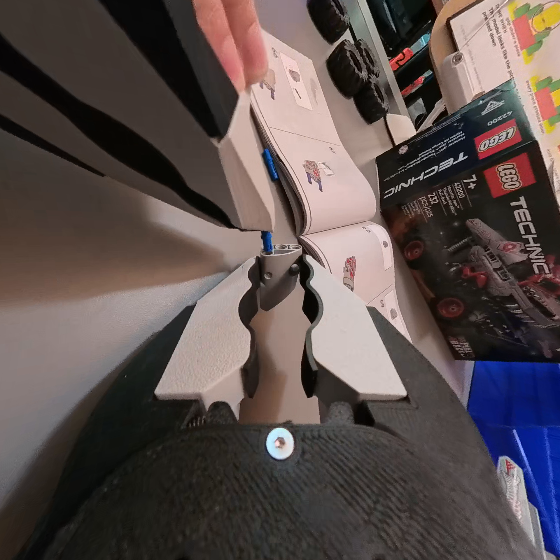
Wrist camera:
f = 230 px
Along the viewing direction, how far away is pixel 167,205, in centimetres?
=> 12.7
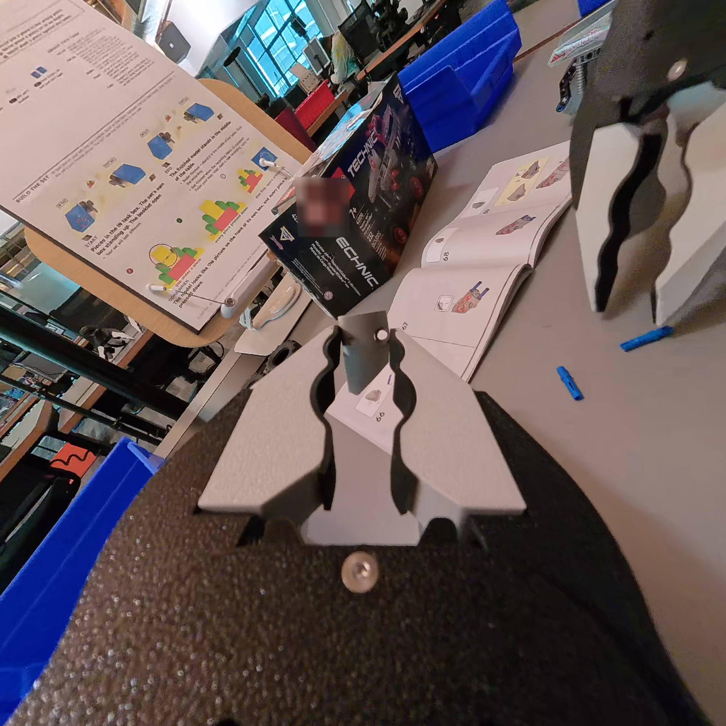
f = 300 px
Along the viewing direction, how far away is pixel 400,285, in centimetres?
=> 33.8
